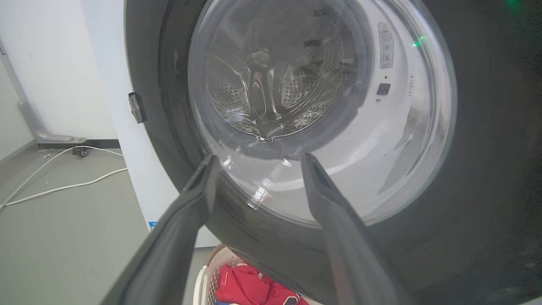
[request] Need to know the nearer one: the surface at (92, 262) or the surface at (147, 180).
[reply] Of the surface at (92, 262) and the surface at (147, 180), the one in front from the camera's view is the surface at (147, 180).
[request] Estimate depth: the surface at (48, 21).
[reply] The surface at (48, 21) sits 69.7 centimeters from the camera.
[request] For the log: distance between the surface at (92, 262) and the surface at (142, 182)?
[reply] The distance separating the surface at (92, 262) and the surface at (142, 182) is roughly 33.9 centimeters.
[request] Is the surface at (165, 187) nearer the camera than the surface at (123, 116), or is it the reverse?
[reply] Looking at the surface at (165, 187) and the surface at (123, 116), what sits nearer the lens is the surface at (123, 116).
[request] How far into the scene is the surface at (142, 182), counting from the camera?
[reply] Judging by eye, the surface at (142, 182) is 43.8 centimeters from the camera.
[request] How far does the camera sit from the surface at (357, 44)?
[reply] From where the picture was taken, the surface at (357, 44) is about 36.6 centimeters away.
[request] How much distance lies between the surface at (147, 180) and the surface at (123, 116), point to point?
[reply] The Euclidean distance from the surface at (147, 180) to the surface at (123, 116) measures 14.9 centimeters.
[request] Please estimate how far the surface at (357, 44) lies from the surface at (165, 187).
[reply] The actual distance between the surface at (357, 44) and the surface at (165, 187) is close to 47.7 centimeters.
